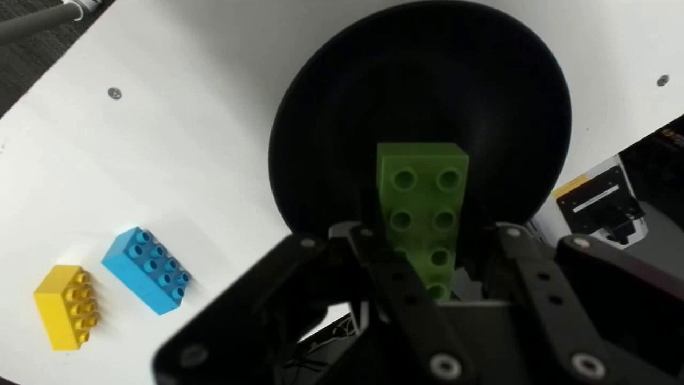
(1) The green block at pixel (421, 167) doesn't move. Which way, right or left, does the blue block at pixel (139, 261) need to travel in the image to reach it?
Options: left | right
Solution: right
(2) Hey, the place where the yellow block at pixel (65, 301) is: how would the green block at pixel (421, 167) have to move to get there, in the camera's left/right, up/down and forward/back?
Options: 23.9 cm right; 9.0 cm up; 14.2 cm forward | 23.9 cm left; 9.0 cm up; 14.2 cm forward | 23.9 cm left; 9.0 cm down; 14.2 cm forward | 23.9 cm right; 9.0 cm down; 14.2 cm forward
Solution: 23.9 cm left; 9.0 cm down; 14.2 cm forward
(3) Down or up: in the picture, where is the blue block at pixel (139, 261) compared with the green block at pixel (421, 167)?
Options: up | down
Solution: down
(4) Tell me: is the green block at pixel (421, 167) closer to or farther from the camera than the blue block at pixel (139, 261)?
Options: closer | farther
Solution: closer
